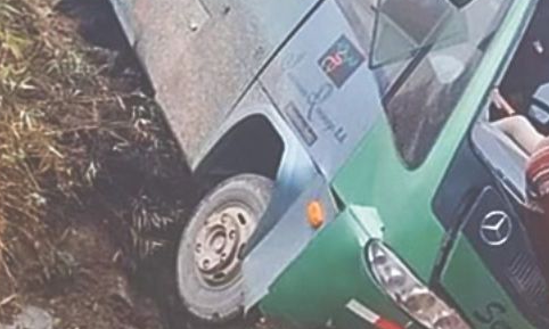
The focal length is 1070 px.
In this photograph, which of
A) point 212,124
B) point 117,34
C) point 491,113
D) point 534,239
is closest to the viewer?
point 534,239

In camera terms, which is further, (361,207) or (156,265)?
(156,265)

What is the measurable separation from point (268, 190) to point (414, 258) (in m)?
0.93

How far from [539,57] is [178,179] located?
2.10 m

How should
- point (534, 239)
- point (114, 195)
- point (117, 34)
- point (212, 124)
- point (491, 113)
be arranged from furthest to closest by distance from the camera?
point (117, 34) > point (114, 195) > point (212, 124) > point (491, 113) > point (534, 239)

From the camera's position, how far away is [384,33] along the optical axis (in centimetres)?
420

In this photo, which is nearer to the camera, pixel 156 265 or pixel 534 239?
pixel 534 239

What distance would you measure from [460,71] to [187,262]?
147cm

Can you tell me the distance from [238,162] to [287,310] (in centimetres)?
124

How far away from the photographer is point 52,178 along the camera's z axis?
5530 mm

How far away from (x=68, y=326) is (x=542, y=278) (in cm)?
240

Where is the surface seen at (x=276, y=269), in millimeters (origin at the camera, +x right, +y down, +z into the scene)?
(9, 375, 3851)

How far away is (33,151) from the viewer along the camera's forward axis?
17.8 ft

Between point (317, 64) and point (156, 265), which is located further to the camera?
point (156, 265)

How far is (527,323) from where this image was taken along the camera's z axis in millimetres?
3745

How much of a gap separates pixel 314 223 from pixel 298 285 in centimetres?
23

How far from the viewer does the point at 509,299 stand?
3699mm

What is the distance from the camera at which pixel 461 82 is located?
12.6ft

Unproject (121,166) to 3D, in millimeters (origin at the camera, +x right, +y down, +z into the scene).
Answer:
(-830, 10, 5908)

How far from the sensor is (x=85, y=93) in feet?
20.2

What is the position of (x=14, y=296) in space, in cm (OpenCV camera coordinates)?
(-117, 60, 498)

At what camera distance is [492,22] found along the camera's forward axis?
393 cm

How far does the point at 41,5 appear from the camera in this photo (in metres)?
6.97
